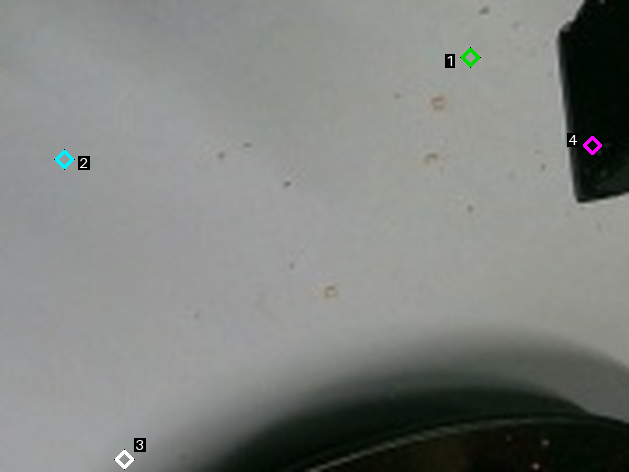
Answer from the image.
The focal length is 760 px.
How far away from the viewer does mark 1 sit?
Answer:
Approx. 15.0cm.
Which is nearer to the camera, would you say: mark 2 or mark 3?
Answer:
Mark 2.
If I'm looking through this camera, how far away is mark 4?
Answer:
Approx. 8.7cm.
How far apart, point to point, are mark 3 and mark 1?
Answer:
Approx. 13.3cm.
